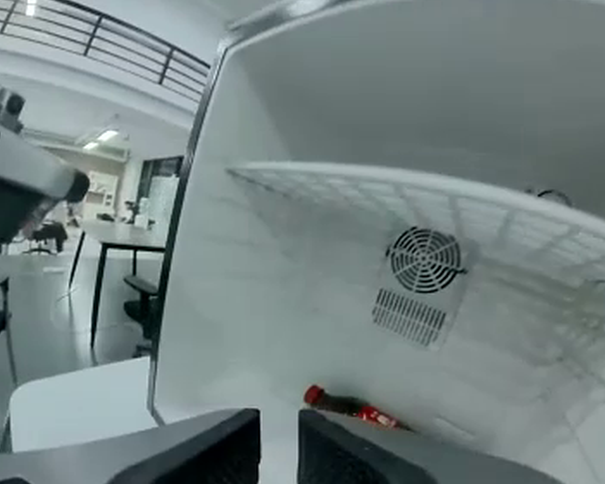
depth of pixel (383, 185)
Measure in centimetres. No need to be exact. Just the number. 16
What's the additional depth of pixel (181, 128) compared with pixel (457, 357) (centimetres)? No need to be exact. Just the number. 420
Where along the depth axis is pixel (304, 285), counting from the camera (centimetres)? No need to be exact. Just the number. 40
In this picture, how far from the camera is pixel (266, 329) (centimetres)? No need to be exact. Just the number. 36
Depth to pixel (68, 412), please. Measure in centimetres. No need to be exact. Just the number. 23
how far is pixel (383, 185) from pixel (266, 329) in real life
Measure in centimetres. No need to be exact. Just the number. 28
